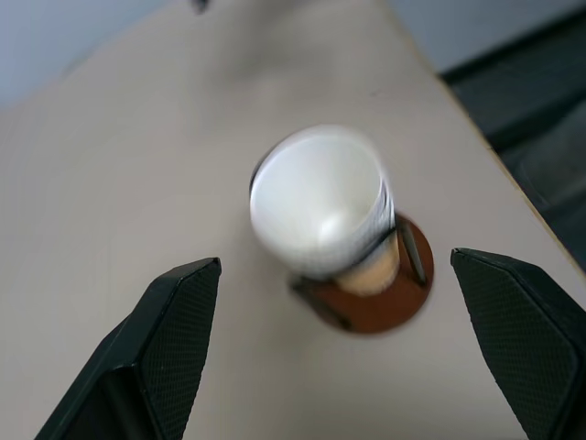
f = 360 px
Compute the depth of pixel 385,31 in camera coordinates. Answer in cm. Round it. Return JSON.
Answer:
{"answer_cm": 37}
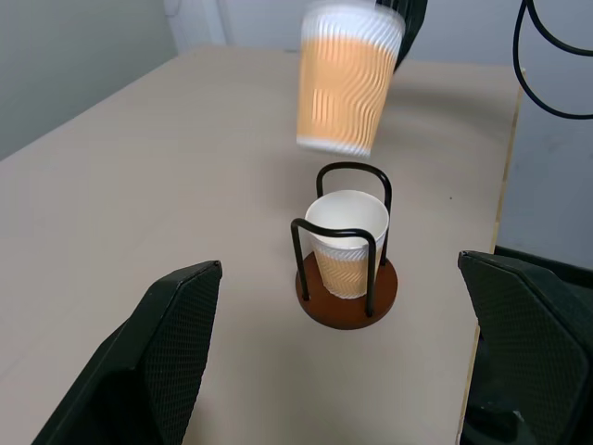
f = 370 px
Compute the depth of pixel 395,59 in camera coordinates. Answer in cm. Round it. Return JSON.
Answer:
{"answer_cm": 26}
